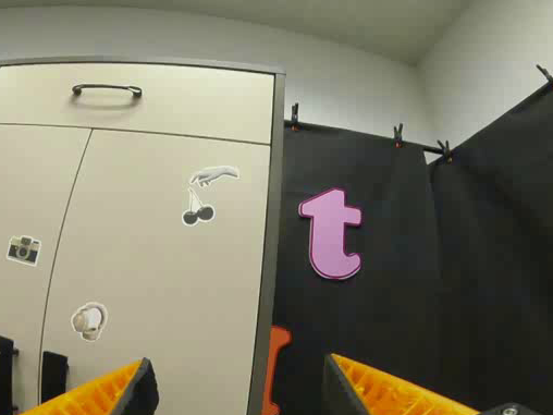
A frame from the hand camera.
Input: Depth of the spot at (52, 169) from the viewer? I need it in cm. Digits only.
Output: 41.0
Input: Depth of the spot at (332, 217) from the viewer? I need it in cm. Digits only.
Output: 106.5
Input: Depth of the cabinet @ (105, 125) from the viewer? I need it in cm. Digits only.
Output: 45.8
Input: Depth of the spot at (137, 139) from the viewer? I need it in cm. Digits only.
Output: 45.9
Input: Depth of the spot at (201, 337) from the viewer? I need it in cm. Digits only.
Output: 36.7
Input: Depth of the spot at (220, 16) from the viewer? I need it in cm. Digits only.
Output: 193.7
